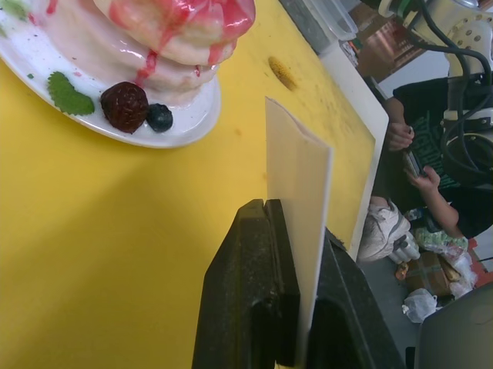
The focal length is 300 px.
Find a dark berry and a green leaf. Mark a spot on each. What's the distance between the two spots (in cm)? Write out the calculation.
Dark berry: at (124, 101), depth ~ 11.5 cm
Green leaf: at (71, 101), depth ~ 10.9 cm
Difference in the image plane ~ 1.7 cm
Depth difference = 11.5 - 10.9 = 0.6 cm
Distance = sqrt(difference in the image plane**2 + depth difference**2) = sqrt(1.7**2 + 0.6**2) = 1.8 cm
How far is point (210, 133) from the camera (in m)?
0.181
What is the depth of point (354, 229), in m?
0.284
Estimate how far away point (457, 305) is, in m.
0.249
